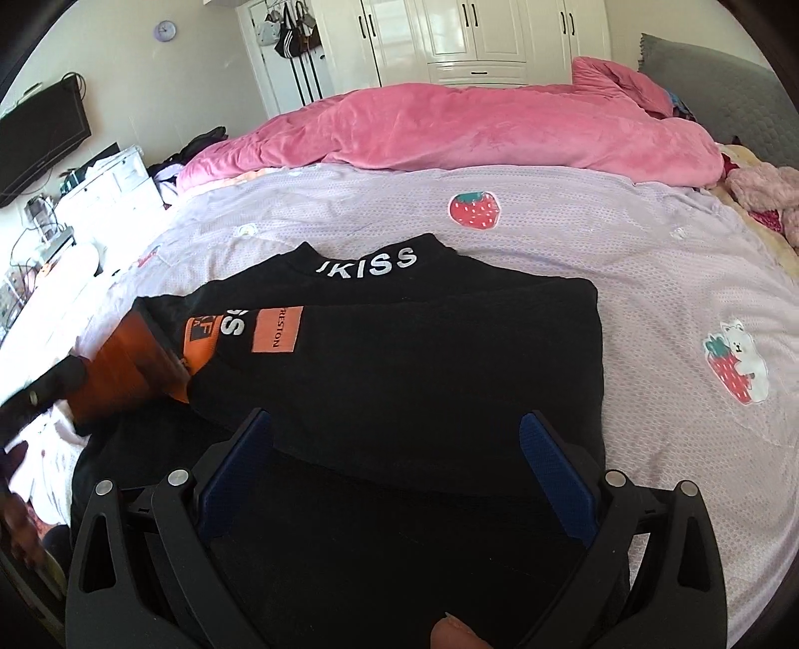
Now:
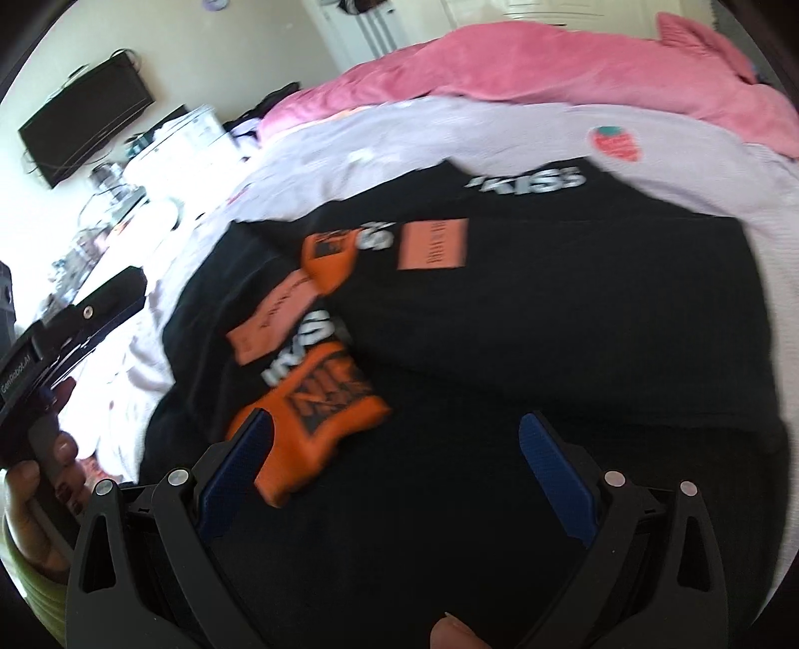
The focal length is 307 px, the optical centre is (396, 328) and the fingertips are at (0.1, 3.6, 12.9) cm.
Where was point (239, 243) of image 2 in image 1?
[138, 321]
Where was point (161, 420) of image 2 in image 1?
[82, 470]
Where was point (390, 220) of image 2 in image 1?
[247, 307]
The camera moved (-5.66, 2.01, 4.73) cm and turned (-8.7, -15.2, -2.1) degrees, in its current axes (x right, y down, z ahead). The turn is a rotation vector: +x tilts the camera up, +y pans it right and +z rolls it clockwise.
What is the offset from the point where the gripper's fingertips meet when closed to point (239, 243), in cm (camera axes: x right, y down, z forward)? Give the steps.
Same point in image 1: (138, 321)
Lens distortion: too large to triangulate
Depth by eye ≈ 26.2 cm
Right of the camera ≈ -15.3 cm
Down from the camera ≈ -8.3 cm
Offset = (right, down, depth) - fingertips = (-15.3, -8.3, 26.2) - (0.1, 3.6, 12.9) = (-15.4, -11.9, 13.3) cm
Between the fingers? no
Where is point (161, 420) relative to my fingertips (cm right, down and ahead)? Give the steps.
Same point in image 1: (82, 470)
Lens distortion: too large to triangulate
Depth by eye ≈ 17.9 cm
Right of the camera ≈ -18.4 cm
Down from the camera ≈ 7.1 cm
Offset = (right, down, depth) - fingertips = (-18.4, 7.1, 17.9) - (0.1, 3.6, 12.9) = (-18.5, 3.5, 5.0) cm
Between the fingers? no
